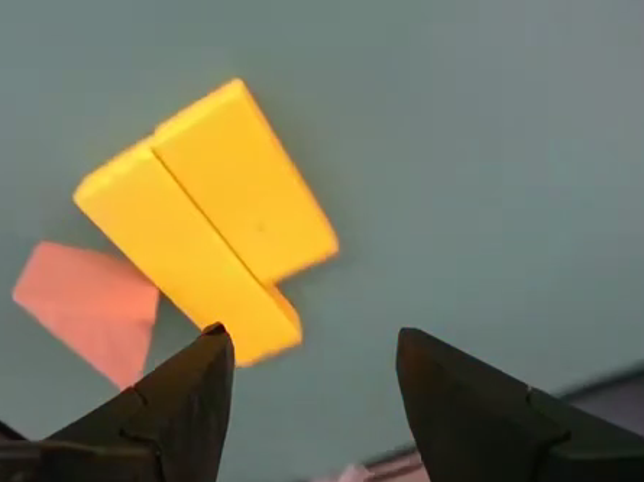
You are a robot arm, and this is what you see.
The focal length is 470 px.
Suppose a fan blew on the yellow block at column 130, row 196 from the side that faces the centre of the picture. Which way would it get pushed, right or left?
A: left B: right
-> A
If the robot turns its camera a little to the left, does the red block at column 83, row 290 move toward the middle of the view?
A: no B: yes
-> B
